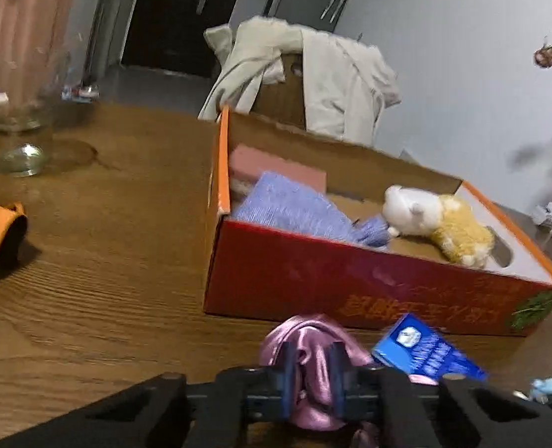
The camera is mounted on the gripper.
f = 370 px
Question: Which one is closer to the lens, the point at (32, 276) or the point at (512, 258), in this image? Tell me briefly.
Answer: The point at (32, 276).

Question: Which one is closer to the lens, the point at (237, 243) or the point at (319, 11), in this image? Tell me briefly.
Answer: The point at (237, 243).

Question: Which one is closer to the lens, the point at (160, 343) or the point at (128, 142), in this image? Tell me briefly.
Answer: The point at (160, 343).

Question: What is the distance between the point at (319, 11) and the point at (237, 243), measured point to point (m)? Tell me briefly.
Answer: About 2.951 m apart.

